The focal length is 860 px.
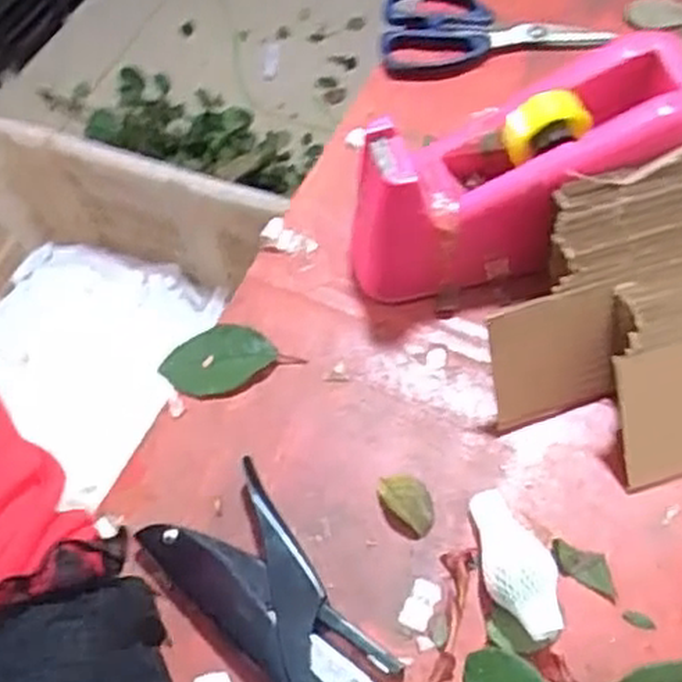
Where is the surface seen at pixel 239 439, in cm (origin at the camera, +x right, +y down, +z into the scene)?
(-5.9, 5.8, 50.4)

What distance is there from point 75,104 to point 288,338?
4.391ft

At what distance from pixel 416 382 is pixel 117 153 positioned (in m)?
0.838

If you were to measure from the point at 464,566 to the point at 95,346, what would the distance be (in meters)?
1.121

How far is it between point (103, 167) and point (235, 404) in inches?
31.97

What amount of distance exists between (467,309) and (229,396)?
0.155m

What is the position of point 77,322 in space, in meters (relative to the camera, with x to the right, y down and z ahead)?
(-0.433, -0.029, 1.447)

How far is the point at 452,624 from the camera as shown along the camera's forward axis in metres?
0.437

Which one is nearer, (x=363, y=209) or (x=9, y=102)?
(x=363, y=209)

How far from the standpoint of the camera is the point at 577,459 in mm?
481

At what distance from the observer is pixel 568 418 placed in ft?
1.612

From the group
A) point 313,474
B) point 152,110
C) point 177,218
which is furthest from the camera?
point 152,110

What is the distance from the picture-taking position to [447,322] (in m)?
0.529

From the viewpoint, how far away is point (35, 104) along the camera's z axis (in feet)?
5.934

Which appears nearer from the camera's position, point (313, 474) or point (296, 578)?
point (296, 578)

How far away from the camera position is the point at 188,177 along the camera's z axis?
3.830ft

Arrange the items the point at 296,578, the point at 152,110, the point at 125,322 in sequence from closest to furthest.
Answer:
the point at 296,578 → the point at 125,322 → the point at 152,110

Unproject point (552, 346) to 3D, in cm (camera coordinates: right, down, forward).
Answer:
(11.5, 0.3, 46.8)

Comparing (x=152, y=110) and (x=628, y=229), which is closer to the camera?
(x=628, y=229)

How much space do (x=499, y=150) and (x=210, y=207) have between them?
770 mm

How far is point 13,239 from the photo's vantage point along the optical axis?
1437 millimetres

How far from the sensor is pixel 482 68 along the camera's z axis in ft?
2.047

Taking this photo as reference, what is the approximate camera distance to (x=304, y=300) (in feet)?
1.803
